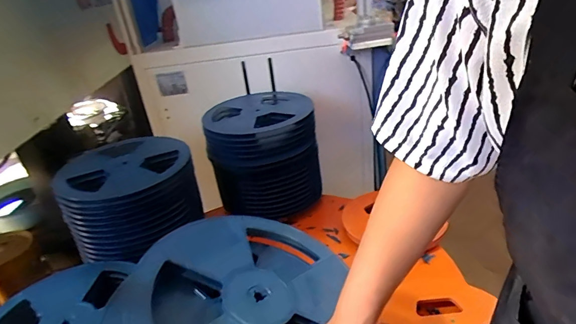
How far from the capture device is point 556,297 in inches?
8.57

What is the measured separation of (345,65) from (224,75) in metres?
0.407

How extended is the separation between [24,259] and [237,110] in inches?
46.04

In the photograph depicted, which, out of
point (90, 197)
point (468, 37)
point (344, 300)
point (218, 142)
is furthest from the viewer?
point (218, 142)

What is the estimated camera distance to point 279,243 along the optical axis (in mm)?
628

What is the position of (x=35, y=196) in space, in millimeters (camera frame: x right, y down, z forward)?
(-1289, 175, 1969)

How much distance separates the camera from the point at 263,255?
614 mm

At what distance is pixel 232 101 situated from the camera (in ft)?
3.900

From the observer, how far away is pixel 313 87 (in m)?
1.288

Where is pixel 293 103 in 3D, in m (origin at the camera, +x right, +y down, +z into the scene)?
(0.016, -0.168, 1.101)

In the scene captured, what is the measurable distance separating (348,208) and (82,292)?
0.684m

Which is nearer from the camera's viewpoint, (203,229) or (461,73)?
(461,73)

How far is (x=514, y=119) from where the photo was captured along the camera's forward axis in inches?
9.14

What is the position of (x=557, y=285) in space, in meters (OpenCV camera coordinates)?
(0.149, 0.068, 0.214)

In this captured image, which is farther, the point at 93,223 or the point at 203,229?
the point at 93,223

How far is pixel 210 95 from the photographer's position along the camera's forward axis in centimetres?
134.1

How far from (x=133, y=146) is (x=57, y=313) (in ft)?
1.485

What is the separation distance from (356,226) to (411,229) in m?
0.654

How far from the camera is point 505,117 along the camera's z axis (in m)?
0.271

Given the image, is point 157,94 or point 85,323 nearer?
point 85,323

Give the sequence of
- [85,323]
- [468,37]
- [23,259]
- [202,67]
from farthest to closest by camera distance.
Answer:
1. [23,259]
2. [202,67]
3. [85,323]
4. [468,37]

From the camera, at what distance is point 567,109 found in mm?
193

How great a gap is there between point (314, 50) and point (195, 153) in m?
0.579
